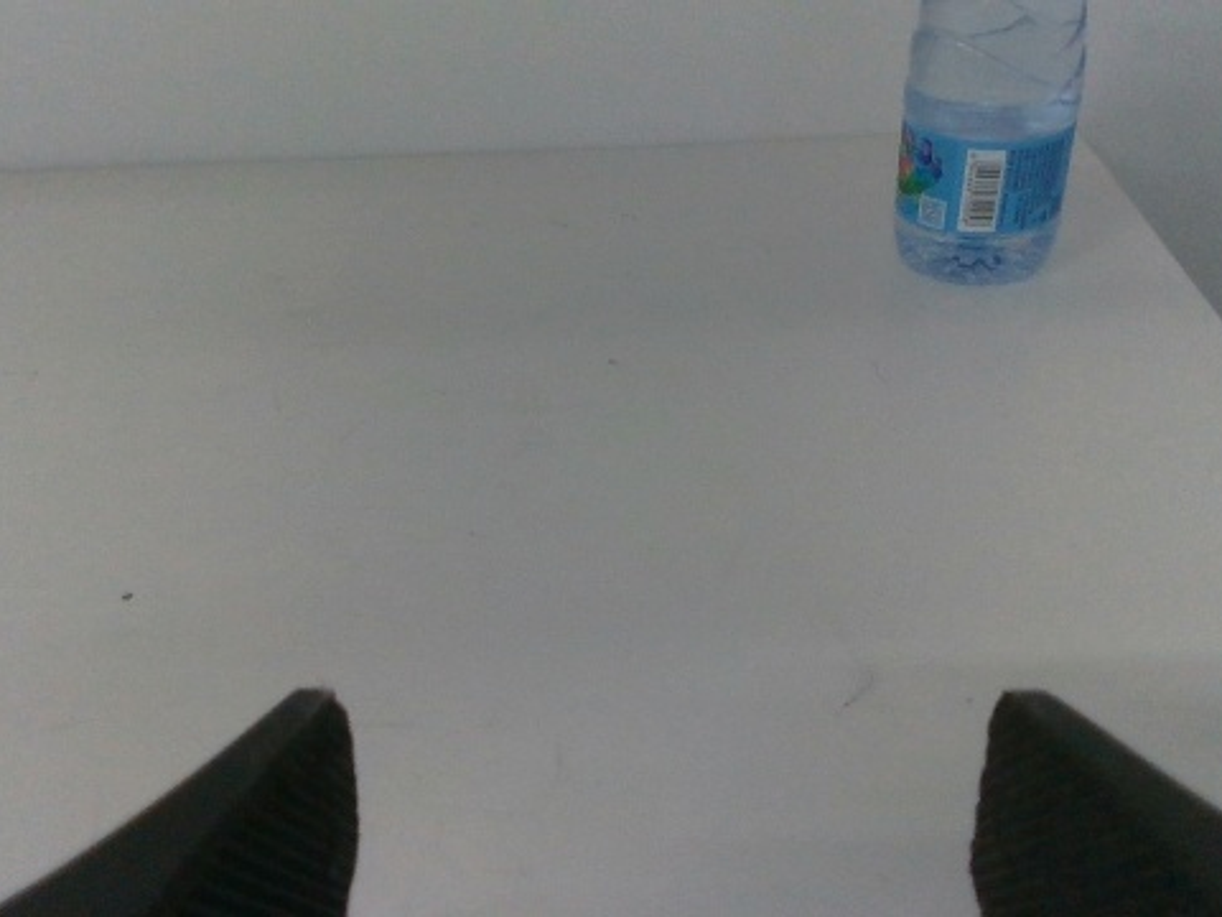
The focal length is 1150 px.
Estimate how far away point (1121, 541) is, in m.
0.343
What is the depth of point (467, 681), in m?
0.312
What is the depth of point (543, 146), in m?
0.625
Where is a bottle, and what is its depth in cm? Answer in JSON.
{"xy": [996, 62], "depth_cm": 42.4}
